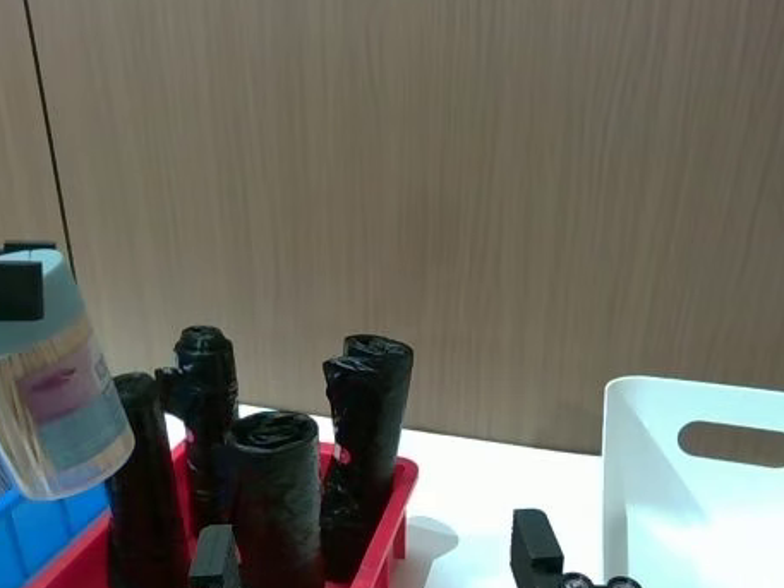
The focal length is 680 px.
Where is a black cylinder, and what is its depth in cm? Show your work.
Position in the image: (146, 540)
Edges: (107, 490), (175, 488)
Size in pixels = sqrt((175 - 107)**2 + (490 - 488)**2) = 68 px
Actual size ~ 3.8 cm
Depth = focal length * actual size / size in pixels = 680 * 3.8 / 68 = 38.0 cm
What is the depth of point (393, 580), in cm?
47.1
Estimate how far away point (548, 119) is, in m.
0.526
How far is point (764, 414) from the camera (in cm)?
47.2
